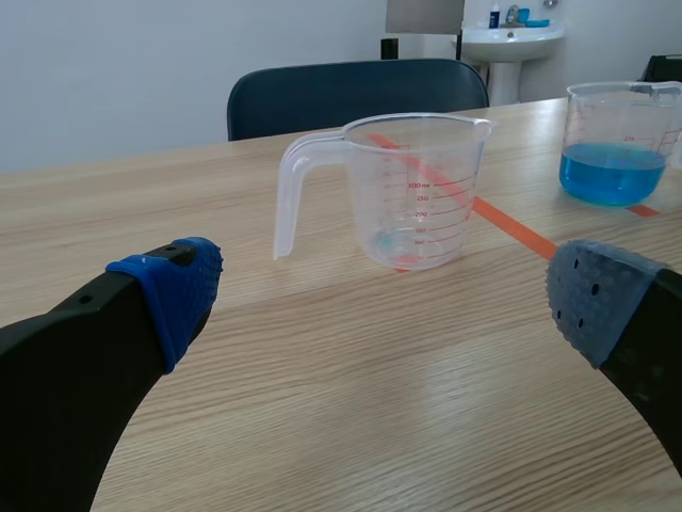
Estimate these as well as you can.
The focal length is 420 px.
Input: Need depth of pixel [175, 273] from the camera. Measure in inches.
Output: Roughly 3.7 inches
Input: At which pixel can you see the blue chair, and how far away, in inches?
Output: [341, 95], 27.4 inches
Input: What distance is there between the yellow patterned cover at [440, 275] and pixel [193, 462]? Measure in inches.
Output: No yellow patterned cover visible
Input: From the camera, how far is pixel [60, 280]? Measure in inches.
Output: Roughly 11.6 inches
